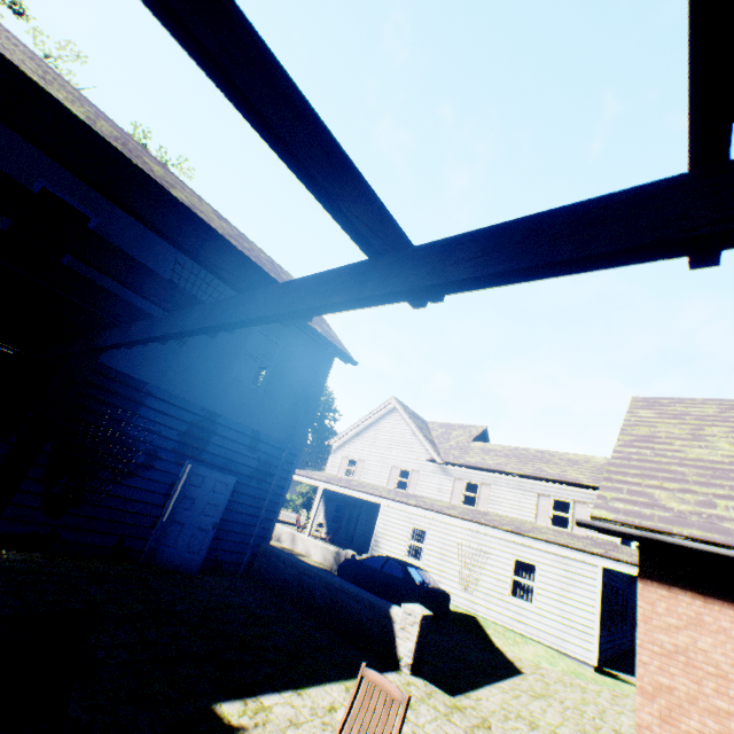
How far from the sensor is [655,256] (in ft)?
2.28

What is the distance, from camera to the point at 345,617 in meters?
7.69

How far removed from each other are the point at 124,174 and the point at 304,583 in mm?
9386

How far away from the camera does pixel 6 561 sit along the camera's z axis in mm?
5852

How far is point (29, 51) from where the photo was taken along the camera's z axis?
1027 cm

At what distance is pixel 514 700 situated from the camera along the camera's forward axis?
8.09 metres

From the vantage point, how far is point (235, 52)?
2.62ft

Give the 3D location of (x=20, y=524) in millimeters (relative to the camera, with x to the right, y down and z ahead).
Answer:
(-6078, 2763, 6430)

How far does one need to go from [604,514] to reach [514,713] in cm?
485

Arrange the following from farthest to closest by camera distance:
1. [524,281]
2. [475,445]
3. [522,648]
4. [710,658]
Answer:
[475,445] > [522,648] > [710,658] > [524,281]

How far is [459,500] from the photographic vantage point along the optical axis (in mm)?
22688

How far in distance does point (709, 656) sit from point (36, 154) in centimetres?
1300

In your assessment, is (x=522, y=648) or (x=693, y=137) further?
(x=522, y=648)

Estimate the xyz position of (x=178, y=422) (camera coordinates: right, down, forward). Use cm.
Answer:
(-436, 129, 848)

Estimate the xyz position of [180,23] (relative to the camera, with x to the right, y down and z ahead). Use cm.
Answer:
(-37, -67, 72)

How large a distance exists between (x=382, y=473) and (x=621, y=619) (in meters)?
15.1

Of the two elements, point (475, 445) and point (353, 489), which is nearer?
point (353, 489)

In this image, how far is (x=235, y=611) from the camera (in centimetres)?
683

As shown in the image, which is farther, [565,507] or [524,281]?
[565,507]

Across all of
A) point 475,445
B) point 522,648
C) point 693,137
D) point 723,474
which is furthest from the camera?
point 475,445

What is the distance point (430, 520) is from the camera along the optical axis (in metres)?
18.0

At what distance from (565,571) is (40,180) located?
19.0m

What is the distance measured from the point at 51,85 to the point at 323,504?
1062 inches
